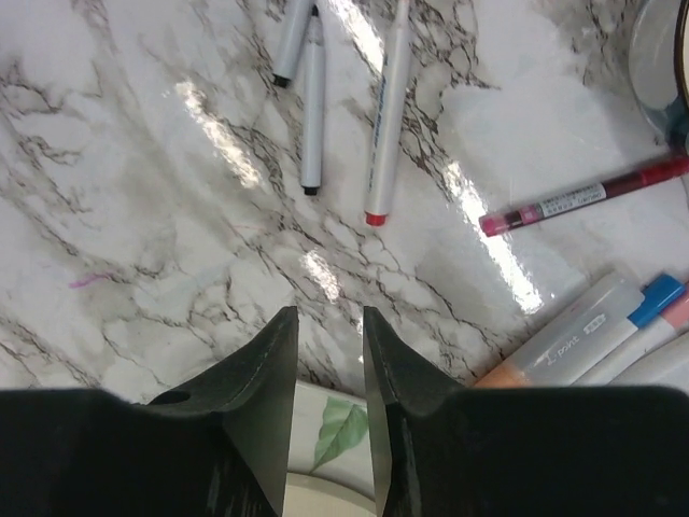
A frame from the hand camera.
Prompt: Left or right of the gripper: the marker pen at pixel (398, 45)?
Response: Easy: right.

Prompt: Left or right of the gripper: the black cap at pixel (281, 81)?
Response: Easy: left.

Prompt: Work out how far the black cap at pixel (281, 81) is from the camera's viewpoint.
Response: 205 mm.

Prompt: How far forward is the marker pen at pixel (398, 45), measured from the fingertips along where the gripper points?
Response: 117 mm or so.

